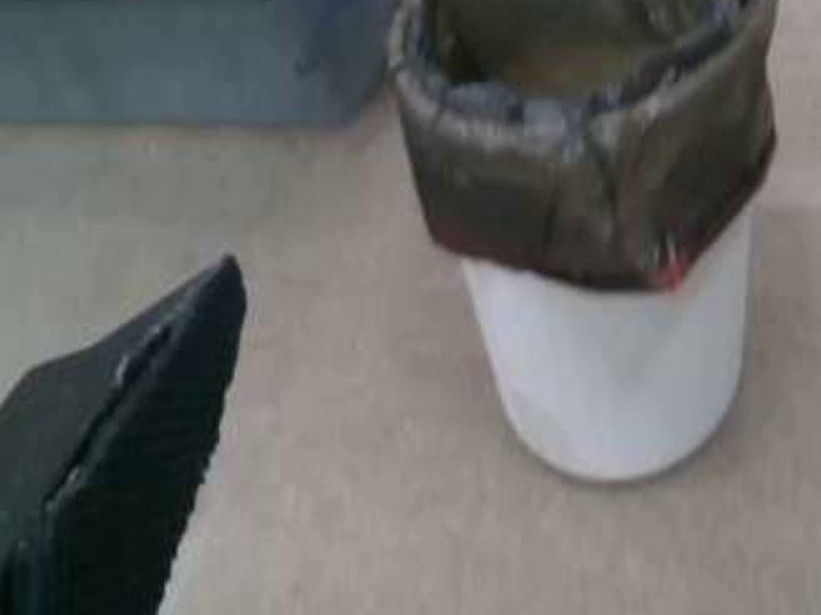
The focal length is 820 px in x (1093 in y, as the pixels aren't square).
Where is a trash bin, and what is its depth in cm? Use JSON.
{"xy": [580, 51], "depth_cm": 65.0}
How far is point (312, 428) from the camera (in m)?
0.700
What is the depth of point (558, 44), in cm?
65.0
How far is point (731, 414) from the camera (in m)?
0.617
